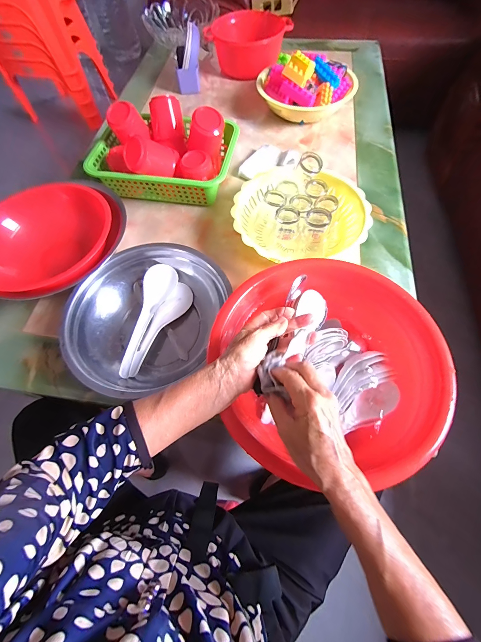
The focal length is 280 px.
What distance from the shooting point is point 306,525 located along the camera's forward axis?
0.429 metres

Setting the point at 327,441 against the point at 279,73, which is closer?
the point at 327,441

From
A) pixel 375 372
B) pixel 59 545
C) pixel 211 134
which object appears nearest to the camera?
pixel 59 545

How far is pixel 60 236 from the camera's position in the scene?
57.1cm

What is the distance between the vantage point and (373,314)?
41.7cm

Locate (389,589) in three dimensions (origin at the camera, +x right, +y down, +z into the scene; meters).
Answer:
(0.117, 0.210, 0.219)

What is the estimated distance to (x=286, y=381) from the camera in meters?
0.296

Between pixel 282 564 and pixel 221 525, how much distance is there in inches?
4.21

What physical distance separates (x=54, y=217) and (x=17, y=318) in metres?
0.205

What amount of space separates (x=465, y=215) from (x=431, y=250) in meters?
0.152

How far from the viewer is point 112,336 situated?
48.2 cm

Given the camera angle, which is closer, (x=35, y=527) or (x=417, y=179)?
(x=35, y=527)

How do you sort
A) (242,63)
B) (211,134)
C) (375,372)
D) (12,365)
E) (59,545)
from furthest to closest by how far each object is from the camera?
(242,63) → (211,134) → (12,365) → (375,372) → (59,545)

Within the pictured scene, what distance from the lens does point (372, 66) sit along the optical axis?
874mm

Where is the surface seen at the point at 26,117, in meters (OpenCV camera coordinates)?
(-1.334, -1.271, 1.744)

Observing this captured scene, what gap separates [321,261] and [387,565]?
356mm

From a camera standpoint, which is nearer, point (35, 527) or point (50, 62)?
point (35, 527)

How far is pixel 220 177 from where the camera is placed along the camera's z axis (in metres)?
0.562

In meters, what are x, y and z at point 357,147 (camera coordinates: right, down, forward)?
(0.290, -0.430, 0.694)

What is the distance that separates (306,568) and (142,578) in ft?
0.847

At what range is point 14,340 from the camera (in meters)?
0.501

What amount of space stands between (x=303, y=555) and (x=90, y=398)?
40.5 cm

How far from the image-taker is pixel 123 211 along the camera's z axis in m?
0.540
